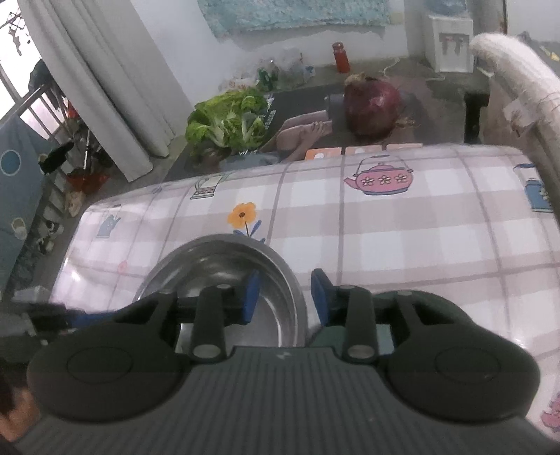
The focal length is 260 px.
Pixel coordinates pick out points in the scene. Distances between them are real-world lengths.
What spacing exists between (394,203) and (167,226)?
288 mm

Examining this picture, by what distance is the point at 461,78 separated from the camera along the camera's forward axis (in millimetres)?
1126

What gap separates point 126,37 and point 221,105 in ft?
4.32

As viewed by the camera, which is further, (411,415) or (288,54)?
(288,54)

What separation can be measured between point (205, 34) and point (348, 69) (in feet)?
3.45

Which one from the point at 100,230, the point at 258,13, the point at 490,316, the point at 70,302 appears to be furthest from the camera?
the point at 258,13

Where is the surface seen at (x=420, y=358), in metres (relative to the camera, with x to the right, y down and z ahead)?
(0.032, 0.034, 0.048)

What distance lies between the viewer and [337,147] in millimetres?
405

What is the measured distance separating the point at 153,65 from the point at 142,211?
1.34 m

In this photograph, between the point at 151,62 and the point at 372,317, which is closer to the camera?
the point at 372,317

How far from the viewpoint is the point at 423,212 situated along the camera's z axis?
0.23m

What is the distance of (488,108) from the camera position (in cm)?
43.0

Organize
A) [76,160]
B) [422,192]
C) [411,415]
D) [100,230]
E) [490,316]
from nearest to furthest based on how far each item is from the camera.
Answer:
[411,415] → [490,316] → [422,192] → [100,230] → [76,160]

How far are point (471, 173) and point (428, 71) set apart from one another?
1.47 metres

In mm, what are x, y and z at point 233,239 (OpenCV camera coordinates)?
(-36, 18, 188)

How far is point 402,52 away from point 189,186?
5.750ft

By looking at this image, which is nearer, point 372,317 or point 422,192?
point 372,317

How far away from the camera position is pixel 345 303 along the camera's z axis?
88 millimetres

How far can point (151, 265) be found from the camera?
0.997ft

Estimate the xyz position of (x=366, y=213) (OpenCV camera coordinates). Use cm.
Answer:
(8.2, -0.1, 24.9)

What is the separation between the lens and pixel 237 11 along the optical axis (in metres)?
1.36

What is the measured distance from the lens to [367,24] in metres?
1.29

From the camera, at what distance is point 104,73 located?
3.533ft
